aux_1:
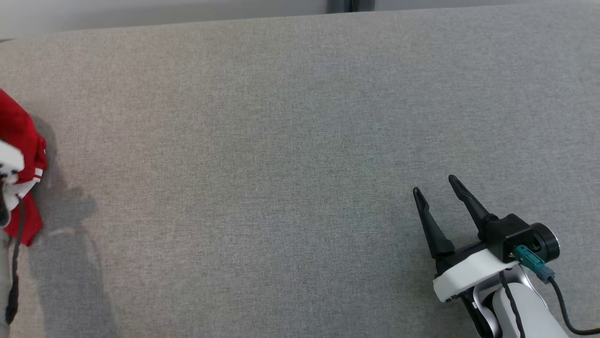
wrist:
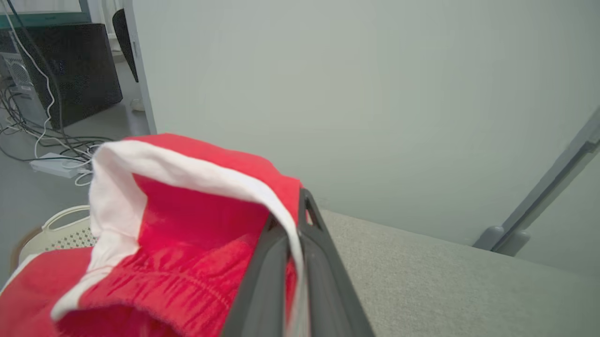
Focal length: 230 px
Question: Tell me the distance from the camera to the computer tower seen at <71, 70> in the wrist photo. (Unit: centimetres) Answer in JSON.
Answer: {"value_cm": 92.6}

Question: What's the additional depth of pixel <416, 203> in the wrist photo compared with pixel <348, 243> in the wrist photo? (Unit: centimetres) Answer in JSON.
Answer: {"value_cm": 30.0}

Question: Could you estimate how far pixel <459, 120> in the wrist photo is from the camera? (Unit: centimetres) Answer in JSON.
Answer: {"value_cm": 46.0}

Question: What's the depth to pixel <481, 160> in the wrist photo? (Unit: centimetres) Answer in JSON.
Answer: {"value_cm": 49.3}

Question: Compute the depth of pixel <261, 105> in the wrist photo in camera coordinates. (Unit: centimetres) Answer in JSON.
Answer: {"value_cm": 52.8}

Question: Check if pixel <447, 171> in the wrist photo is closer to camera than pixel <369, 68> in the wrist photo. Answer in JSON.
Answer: {"value": false}

